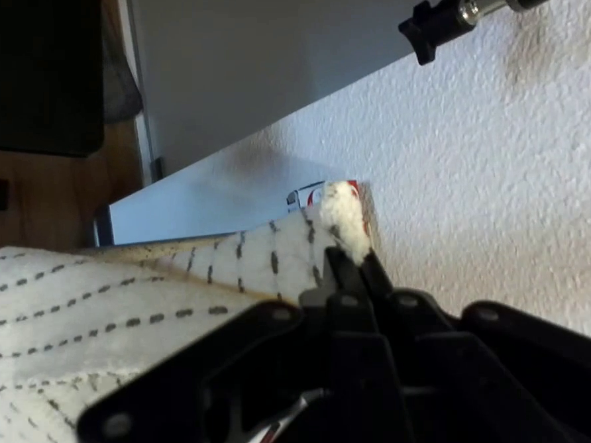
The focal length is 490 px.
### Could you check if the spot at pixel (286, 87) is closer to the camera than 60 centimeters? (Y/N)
N

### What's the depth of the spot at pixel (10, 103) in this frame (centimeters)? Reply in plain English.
The z-distance from the camera to the spot at pixel (10, 103) is 45.0 centimeters.

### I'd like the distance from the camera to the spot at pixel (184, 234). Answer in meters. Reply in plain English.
The distance from the camera to the spot at pixel (184, 234) is 0.936 meters.

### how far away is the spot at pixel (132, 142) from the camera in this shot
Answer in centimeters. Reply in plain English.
The spot at pixel (132, 142) is at a depth of 144.5 centimeters.

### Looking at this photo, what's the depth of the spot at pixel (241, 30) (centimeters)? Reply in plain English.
The spot at pixel (241, 30) has a depth from the camera of 108.5 centimeters.

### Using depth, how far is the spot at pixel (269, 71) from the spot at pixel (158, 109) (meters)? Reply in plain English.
From the spot at pixel (269, 71) to the spot at pixel (158, 109) it is 0.514 meters.

